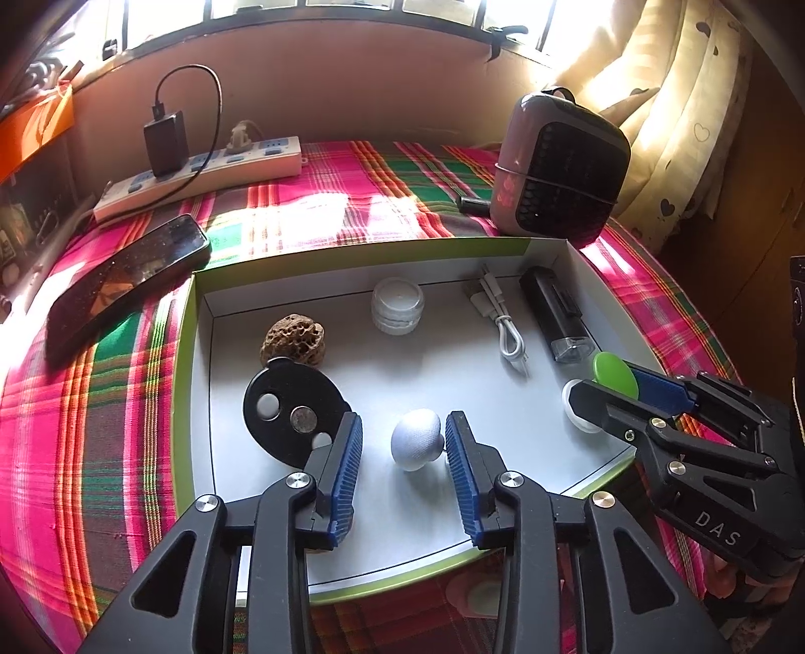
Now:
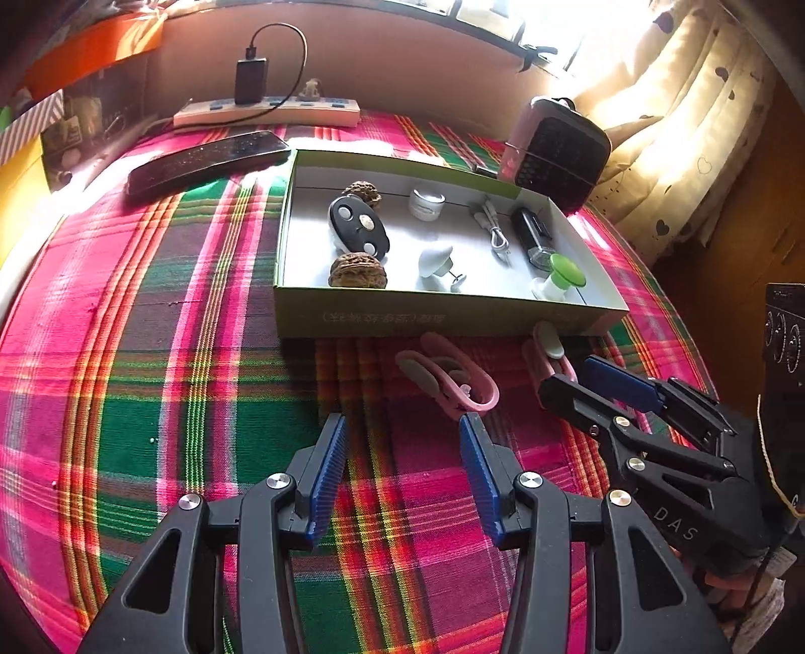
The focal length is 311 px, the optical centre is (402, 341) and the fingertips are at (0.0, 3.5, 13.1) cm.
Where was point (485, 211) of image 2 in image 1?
[485, 289]
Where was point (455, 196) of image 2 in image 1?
[440, 273]
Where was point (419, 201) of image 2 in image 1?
[387, 313]
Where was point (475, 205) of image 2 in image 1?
[470, 278]
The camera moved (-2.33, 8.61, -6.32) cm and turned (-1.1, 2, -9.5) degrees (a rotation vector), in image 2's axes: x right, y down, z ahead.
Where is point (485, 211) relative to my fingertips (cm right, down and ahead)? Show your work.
Same point in image 1: (485, 289)
Lens distortion: too large to triangulate
Depth ≈ 24.6 cm
Right of the camera ≈ 7.2 cm
Down from the camera ≈ -11.3 cm
Offset = (right, down, depth) − fingertips = (7.2, -11.3, 24.6) − (0.0, 3.5, 13.1) = (7.2, -14.8, 11.5) cm
If I closed now, would that point be between the fingertips? no
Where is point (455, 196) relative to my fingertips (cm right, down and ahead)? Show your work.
Same point in image 1: (440, 273)
Lens distortion: too large to triangulate
Depth ≈ 24.8 cm
Right of the camera ≈ 4.7 cm
Down from the camera ≈ -12.7 cm
Offset = (right, down, depth) − fingertips = (4.7, -12.7, 24.8) − (0.0, 3.5, 13.1) = (4.7, -16.2, 11.7) cm
If I closed now, would that point be between the fingertips? no
